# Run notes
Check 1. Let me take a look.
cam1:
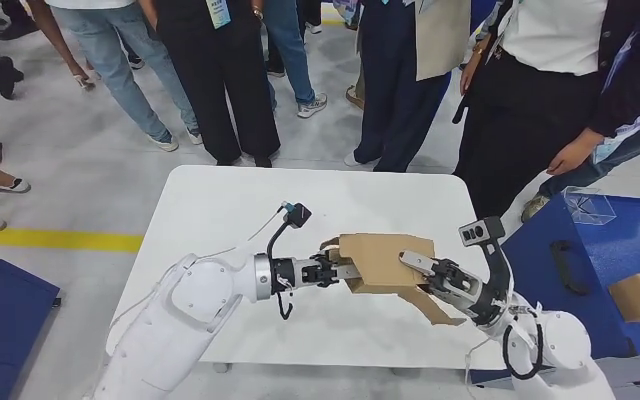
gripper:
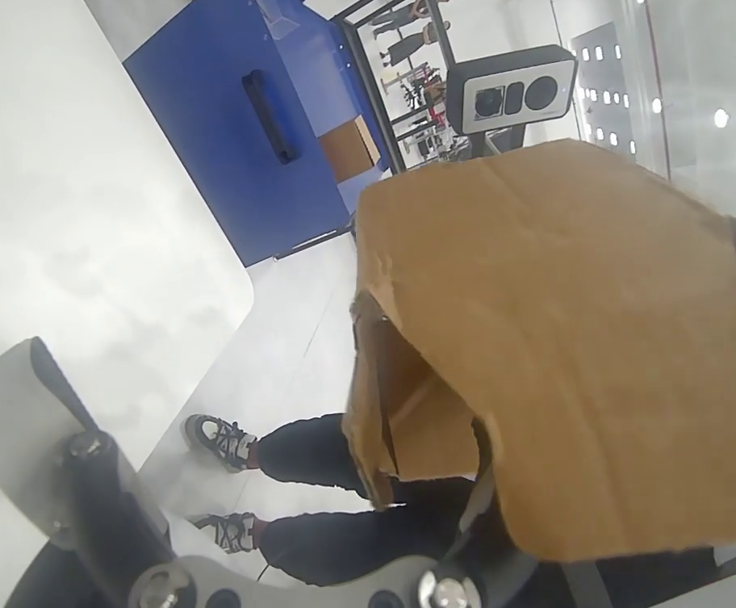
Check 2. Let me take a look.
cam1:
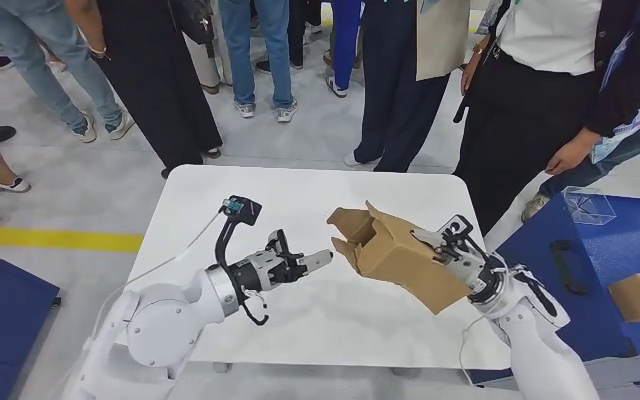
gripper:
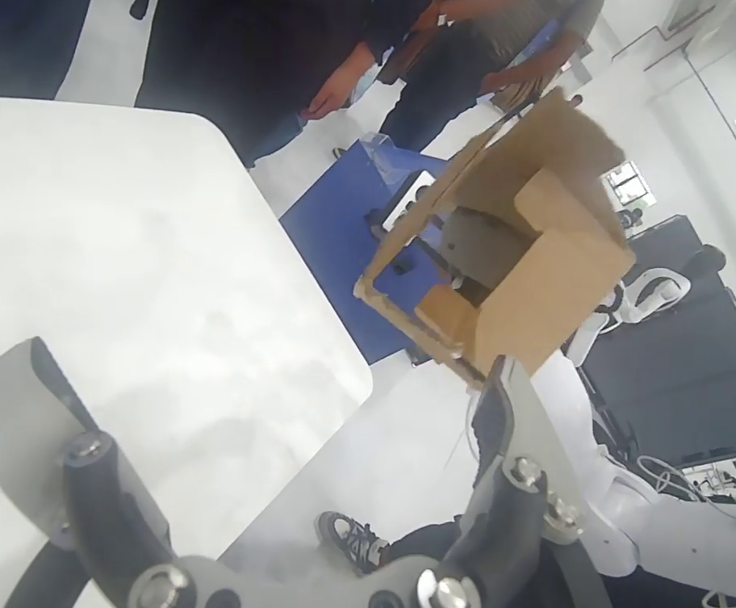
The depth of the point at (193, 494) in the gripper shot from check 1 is 112 centimeters.
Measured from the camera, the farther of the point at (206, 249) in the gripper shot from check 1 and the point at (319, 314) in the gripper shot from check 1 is the point at (319, 314) in the gripper shot from check 1.
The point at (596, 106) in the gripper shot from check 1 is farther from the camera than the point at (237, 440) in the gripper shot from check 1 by 478 centimeters.
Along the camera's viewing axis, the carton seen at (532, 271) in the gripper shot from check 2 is 17 centimeters out.
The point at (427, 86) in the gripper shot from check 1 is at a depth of 490 centimeters.
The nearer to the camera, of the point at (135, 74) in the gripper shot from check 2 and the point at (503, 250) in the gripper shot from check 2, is the point at (503, 250) in the gripper shot from check 2.
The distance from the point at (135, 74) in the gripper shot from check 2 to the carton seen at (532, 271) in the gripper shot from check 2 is 201 centimeters.
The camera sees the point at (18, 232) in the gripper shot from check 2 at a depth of 36 centimeters.
